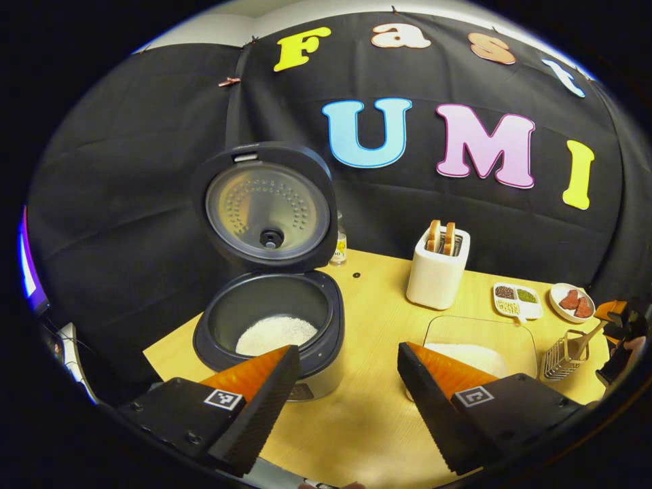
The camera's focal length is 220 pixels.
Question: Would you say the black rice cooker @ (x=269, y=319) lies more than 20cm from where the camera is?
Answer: yes

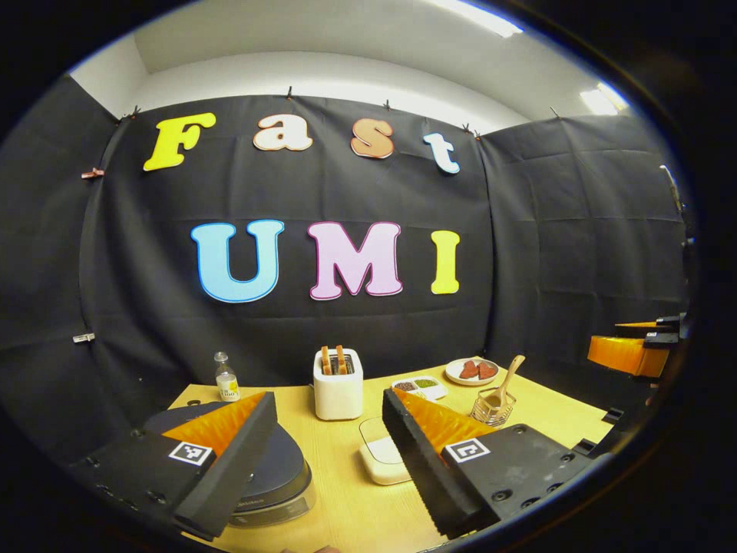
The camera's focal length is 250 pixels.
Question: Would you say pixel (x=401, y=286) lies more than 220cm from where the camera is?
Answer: no

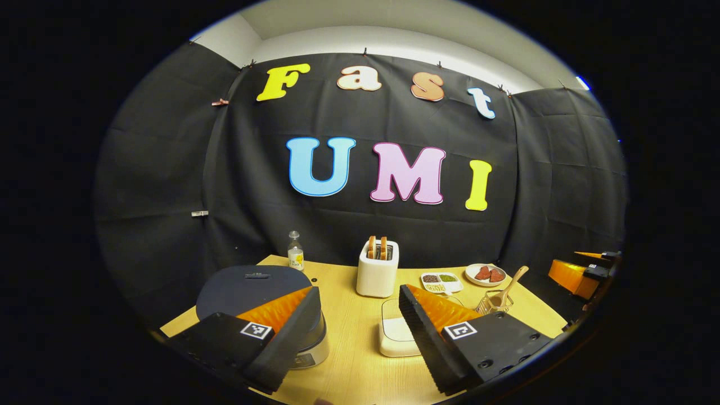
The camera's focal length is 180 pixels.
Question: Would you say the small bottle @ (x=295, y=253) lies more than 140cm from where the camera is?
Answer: no

